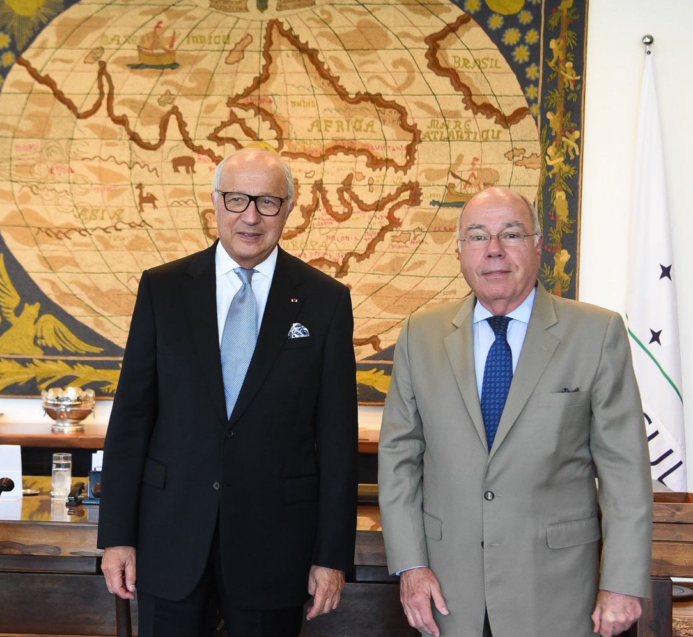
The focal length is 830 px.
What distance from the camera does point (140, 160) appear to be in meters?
4.04

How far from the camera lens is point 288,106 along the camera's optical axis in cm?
400

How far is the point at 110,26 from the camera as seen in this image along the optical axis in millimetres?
4041

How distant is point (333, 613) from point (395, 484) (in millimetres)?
828

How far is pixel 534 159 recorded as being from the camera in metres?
3.96

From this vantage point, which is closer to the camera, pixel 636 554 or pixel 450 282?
pixel 636 554

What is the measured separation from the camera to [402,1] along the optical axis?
3990 millimetres

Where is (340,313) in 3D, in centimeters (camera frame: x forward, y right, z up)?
(204, -1, 1)

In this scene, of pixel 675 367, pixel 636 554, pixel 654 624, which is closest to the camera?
pixel 636 554

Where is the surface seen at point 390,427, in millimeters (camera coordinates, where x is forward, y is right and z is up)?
(1953, 103, -255)

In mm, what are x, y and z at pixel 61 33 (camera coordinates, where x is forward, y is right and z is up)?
(4047, -1395, 1396)

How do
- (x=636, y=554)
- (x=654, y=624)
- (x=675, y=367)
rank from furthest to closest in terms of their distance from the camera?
(x=675, y=367), (x=654, y=624), (x=636, y=554)

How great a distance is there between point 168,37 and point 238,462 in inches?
110

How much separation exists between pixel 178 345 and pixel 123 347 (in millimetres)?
2250

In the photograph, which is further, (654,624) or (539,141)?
(539,141)

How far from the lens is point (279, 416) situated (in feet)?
6.30

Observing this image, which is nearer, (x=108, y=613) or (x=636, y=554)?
(x=636, y=554)

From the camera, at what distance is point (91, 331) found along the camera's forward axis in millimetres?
4080

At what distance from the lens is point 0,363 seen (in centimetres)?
409

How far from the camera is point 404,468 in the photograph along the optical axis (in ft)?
6.32

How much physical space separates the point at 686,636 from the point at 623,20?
2.78m

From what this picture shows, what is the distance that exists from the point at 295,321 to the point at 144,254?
7.41ft

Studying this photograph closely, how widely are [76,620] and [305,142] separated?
2386 mm
